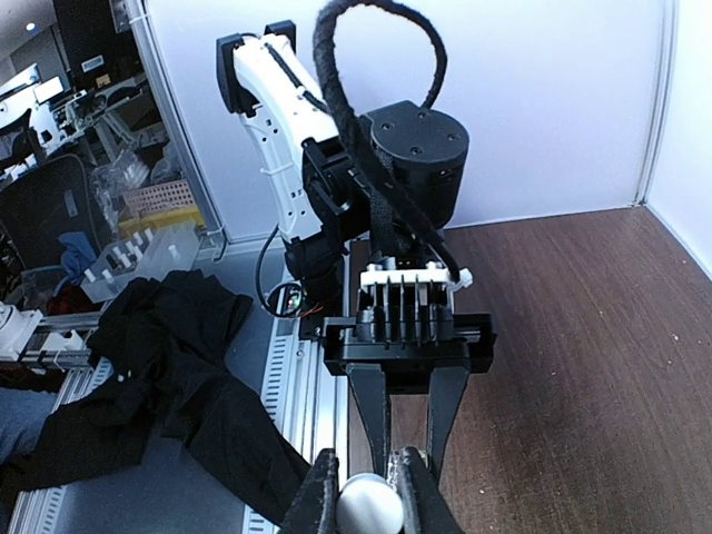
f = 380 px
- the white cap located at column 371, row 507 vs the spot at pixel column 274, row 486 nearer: The white cap located at column 371, row 507
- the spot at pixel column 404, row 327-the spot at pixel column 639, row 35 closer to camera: The spot at pixel column 404, row 327
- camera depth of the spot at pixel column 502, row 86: 61.5 centimeters
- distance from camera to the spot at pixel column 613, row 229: 66.8 centimeters
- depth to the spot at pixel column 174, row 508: 38.5 centimeters
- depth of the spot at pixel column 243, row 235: 81.9 centimeters
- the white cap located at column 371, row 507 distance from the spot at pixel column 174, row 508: 48.6 centimeters
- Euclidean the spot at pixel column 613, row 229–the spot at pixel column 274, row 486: 76.6 centimeters
